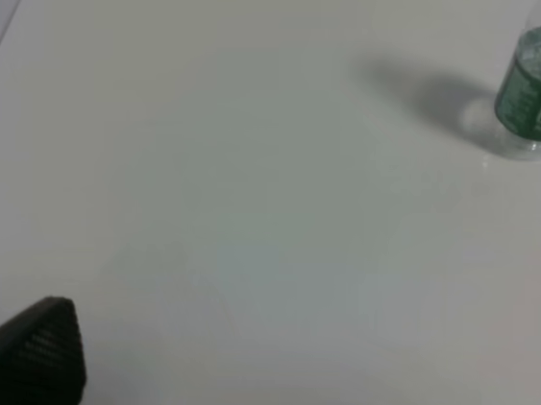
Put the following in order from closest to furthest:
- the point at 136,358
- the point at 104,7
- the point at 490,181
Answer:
1. the point at 136,358
2. the point at 490,181
3. the point at 104,7

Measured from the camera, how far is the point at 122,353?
0.34 metres

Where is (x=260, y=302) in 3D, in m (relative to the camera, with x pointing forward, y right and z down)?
(0.356, -0.006, 0.061)

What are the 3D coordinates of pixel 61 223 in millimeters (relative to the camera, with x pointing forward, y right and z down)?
(393, -139, 14)

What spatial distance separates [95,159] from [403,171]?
22.2 centimetres

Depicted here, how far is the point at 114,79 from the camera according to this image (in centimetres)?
48.0

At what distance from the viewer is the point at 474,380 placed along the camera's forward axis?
1.069ft

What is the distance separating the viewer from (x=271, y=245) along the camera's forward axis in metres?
0.38

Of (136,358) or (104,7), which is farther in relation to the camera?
(104,7)

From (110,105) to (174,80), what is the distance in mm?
55

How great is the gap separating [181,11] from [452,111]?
25.7cm

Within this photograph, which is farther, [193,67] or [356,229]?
[193,67]

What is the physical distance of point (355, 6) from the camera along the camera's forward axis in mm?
534

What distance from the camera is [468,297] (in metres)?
0.36

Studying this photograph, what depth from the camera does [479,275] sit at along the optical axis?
36.6 centimetres

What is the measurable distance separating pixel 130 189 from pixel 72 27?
19.8 cm

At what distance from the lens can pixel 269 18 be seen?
0.52 metres

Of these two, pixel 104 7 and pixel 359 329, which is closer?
pixel 359 329

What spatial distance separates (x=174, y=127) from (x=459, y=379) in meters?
0.27

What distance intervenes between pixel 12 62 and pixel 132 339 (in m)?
0.28

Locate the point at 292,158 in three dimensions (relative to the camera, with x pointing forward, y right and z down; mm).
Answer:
(425, 16, -32)

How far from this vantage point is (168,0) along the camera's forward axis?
542 millimetres

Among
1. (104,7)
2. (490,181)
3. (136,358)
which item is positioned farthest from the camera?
(104,7)
